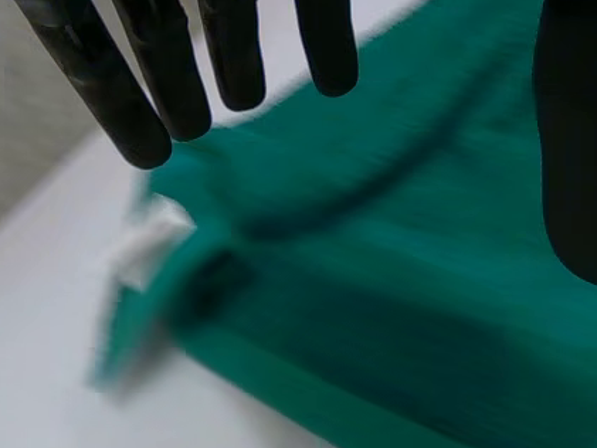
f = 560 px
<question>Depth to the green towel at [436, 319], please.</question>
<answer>Roughly 22.2 cm</answer>
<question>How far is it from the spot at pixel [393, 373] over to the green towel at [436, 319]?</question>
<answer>Roughly 2.8 cm</answer>
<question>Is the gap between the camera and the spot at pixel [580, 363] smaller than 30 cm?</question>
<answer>Yes</answer>
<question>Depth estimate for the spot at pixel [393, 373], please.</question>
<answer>Roughly 21.6 cm</answer>
